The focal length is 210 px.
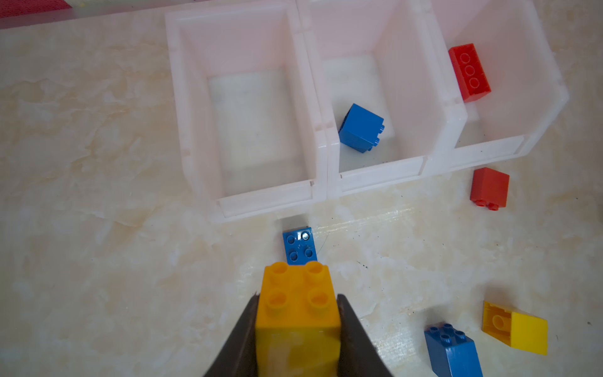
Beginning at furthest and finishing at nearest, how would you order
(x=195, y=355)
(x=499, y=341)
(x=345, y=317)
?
(x=499, y=341), (x=195, y=355), (x=345, y=317)

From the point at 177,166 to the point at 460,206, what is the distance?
0.347 m

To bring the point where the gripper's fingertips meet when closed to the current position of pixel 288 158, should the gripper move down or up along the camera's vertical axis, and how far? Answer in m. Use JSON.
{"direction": "up", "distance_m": 0.079}

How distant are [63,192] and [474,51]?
0.513m

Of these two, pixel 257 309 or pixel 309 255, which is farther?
pixel 309 255

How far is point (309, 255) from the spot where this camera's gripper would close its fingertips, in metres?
0.131

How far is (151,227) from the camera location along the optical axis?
236mm

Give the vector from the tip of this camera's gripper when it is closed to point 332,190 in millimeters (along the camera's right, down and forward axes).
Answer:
(36, -45, 120)

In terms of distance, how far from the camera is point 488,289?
24.9cm

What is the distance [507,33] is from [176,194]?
40.7 cm

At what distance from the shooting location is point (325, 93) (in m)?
0.185

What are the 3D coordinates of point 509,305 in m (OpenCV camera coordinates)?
(0.250, 0.133, 0.247)

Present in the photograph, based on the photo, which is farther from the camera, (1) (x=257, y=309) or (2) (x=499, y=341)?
(2) (x=499, y=341)

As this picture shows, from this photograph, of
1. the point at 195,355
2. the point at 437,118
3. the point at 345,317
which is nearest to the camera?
the point at 345,317

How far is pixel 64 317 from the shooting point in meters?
0.218

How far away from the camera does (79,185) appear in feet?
0.782

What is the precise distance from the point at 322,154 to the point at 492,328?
0.265m

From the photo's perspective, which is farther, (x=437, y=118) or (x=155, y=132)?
(x=155, y=132)

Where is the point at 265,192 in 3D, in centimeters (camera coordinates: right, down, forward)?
(-3.1, 0.7, 20.4)

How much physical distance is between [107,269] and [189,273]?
8.7 cm

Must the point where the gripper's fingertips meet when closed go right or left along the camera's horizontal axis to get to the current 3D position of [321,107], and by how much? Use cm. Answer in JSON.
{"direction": "right", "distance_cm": 2.1}

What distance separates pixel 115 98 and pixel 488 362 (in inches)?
20.55

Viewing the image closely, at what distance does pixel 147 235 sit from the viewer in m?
0.235

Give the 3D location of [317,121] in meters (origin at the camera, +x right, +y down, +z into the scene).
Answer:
(0.017, -0.050, 0.180)

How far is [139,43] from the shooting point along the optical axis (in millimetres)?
268

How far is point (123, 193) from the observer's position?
0.788 ft

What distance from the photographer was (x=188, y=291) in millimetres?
229
